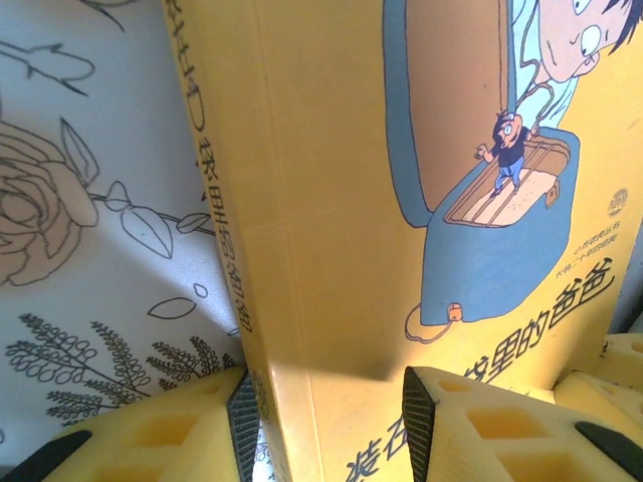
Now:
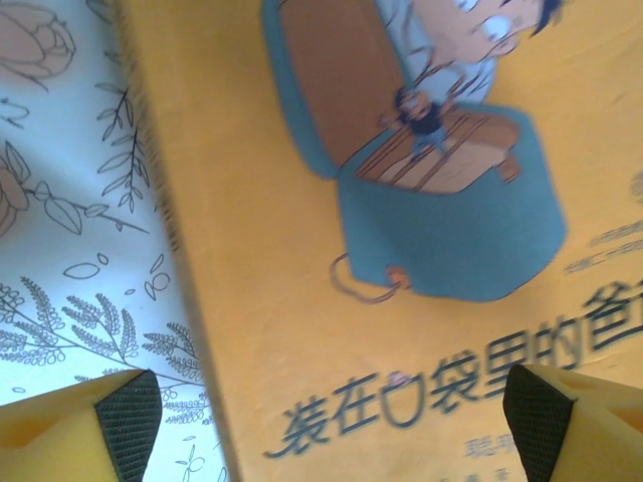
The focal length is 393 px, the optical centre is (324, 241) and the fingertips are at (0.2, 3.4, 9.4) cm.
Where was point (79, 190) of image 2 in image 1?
[170, 193]
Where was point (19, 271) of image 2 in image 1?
[88, 314]
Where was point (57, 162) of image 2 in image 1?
[139, 150]
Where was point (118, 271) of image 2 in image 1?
[220, 305]
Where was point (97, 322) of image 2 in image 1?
[192, 373]
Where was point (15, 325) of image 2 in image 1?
[86, 385]
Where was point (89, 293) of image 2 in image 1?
[182, 337]
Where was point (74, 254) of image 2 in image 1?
[163, 286]
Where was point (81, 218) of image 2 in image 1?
[173, 235]
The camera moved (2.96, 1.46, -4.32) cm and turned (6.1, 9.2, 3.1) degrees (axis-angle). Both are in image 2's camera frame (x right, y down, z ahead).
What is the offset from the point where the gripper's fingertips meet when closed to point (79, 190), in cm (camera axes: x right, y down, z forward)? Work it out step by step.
Same point in image 1: (170, 193)
Lens distortion: small
Without the rotation = (170, 193) rotated by (-6.1, -9.2, -3.1) degrees = (91, 244)
Parallax in y = 244 - 190 = 54 px
Pixels from centre = 244 - 241 = 3 px
Depth = (focal length · move down - pixels from centre · move ahead) / parallax = (393 · 1.46 - 3 · (-4.32)) / 54 = (573.78 - (-12.96)) / 54 = 586.74 / 54 = 10.9 cm
Right of the camera = (x - centre x) · depth / focal length = (79 - 324) · 10.9 / 393 = -6.8 cm
Down from the camera = (y - centre y) · depth / focal length = (190 - 241) · 10.9 / 393 = -1.4 cm
Offset = (right, down, depth) - fingertips = (-6.8, -1.4, 10.9) - (0.2, 3.4, 9.4) = (-7.0, -4.8, 1.5) cm
Between the fingers? no
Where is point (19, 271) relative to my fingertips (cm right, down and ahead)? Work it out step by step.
Same point in image 1: (88, 314)
Lens distortion: small
Without the rotation = (88, 314) rotated by (-6.1, -9.2, -3.1) degrees = (-11, 387)
Parallax in y = 387 - 271 = 116 px
Pixels from centre = 387 - 241 = 146 px
Depth = (focal length · move down - pixels from centre · move ahead) / parallax = (393 · 1.46 - 146 · (-4.32)) / 116 = (573.78 - (-630.72)) / 116 = 1204.5 / 116 = 10.4 cm
Right of the camera = (x - centre x) · depth / focal length = (19 - 324) · 10.4 / 393 = -8.1 cm
Down from the camera = (y - centre y) · depth / focal length = (271 - 241) · 10.4 / 393 = 0.8 cm
Offset = (right, down, depth) - fingertips = (-8.1, 0.8, 10.4) - (0.2, 3.4, 9.4) = (-8.3, -2.6, 1.0) cm
Between the fingers? no
